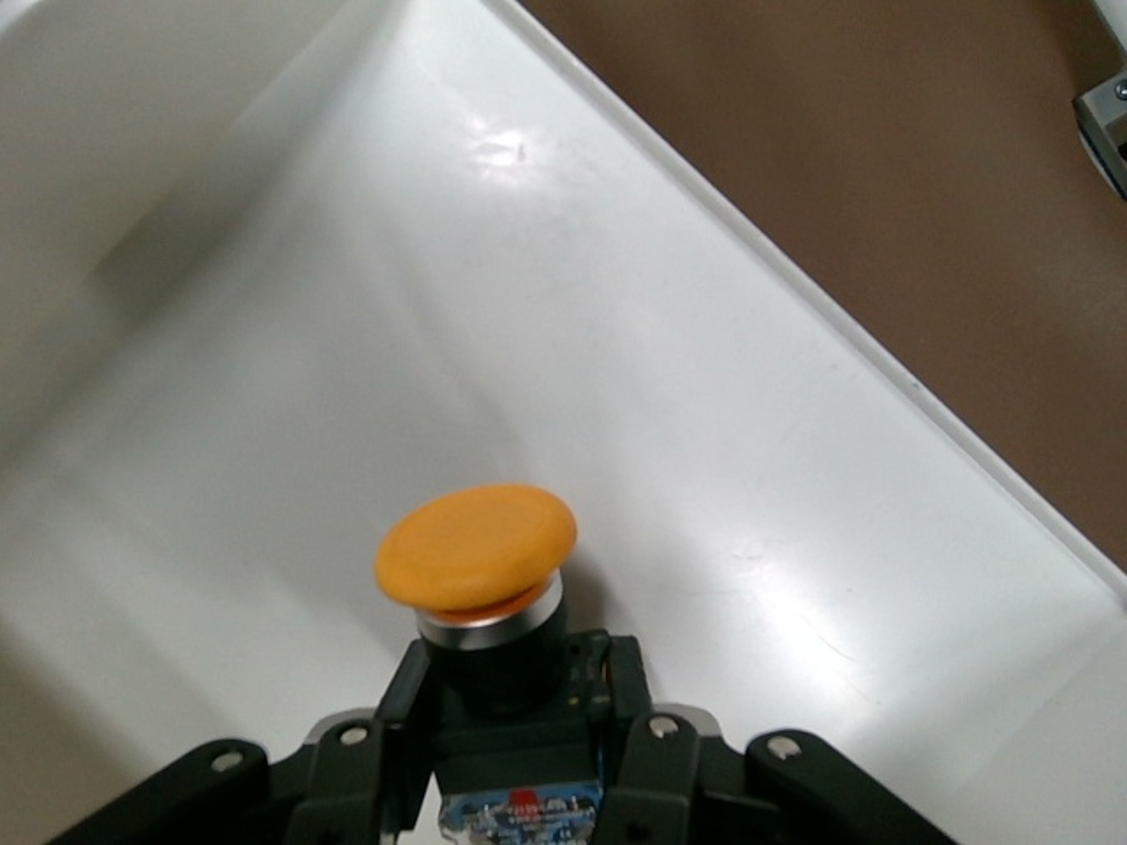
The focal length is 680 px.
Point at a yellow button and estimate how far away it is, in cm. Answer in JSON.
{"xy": [476, 546], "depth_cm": 13.1}
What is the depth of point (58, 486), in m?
0.171
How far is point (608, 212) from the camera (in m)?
0.173
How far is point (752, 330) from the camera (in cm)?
17.7
